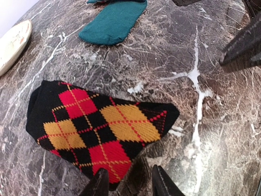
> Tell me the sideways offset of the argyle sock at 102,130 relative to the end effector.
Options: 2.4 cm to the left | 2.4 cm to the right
2.4 cm to the left
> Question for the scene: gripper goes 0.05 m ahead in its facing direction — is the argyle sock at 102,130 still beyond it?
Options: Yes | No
No
